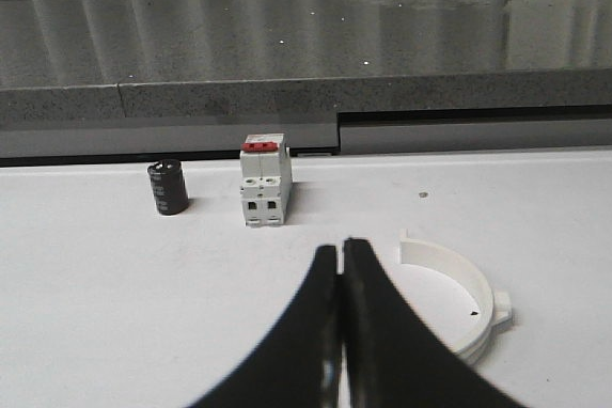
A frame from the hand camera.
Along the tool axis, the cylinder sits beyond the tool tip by 13.5 in.
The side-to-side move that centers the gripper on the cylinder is 6.5 in to the left.
